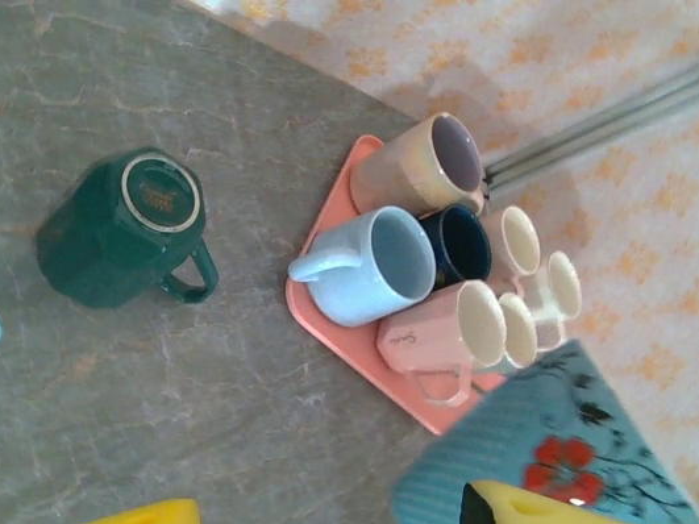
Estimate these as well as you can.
If this photo were rotated a quarter turn clockwise, would the dark green mug near (132, 220) end up below or above the light blue mug near (369, 269)?
A. above
B. below
A.
With depth measured from the camera, does `depth(the dark green mug near (132, 220)) > depth(the light blue mug near (369, 269))` hold?
A. no
B. yes
A.
If a robot asked for the leftmost of the dark green mug near (132, 220) and the light blue mug near (369, 269) picked the dark green mug near (132, 220), did it make a mistake?
A. yes
B. no
B.
Suppose the light blue mug near (369, 269) and the dark green mug near (132, 220) were aligned directly in front of the lens, one behind the other. Which would be hidden, the dark green mug near (132, 220) or the light blue mug near (369, 269)?
A. the dark green mug
B. the light blue mug
B.
